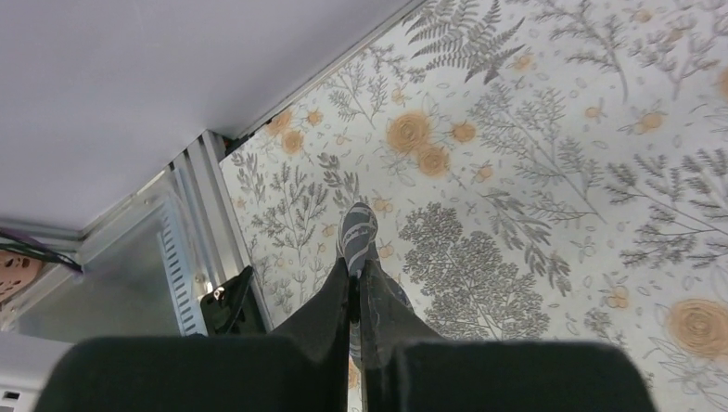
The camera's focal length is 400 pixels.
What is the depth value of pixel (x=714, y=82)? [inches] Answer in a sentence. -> Pixel (x=714, y=82) sits about 12.0 inches away.
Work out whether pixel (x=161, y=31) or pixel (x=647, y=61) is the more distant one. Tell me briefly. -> Looks like pixel (x=161, y=31).
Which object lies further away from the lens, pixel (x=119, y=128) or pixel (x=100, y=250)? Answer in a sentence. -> I'd go with pixel (x=100, y=250).
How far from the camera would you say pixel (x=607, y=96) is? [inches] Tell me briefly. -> 13.2 inches or so.
